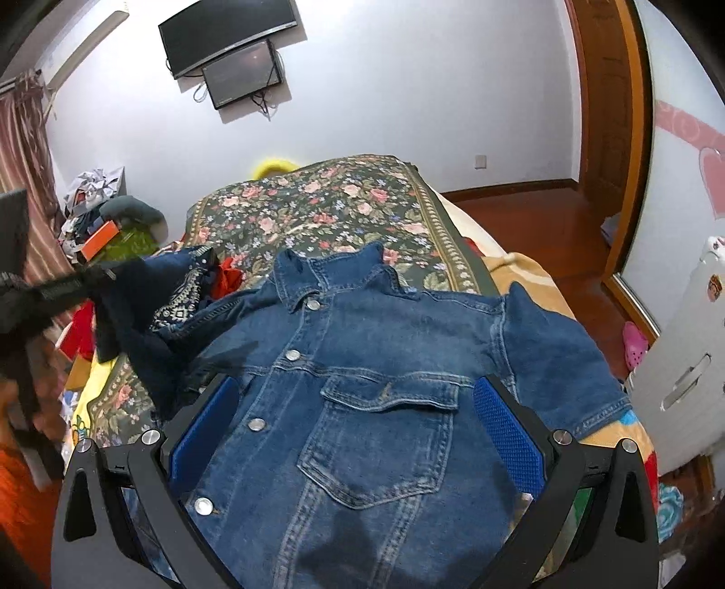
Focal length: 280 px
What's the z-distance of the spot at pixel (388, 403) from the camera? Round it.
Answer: 24 centimeters.
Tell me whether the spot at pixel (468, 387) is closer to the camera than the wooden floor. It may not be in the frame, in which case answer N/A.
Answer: Yes.
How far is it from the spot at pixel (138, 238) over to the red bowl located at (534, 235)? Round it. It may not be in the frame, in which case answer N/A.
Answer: N/A
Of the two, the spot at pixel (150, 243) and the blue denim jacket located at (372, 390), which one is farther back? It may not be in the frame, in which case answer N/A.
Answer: The spot at pixel (150, 243).
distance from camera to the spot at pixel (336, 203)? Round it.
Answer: 66 centimeters.
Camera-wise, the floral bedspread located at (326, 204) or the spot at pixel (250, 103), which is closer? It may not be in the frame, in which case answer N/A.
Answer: The floral bedspread located at (326, 204).
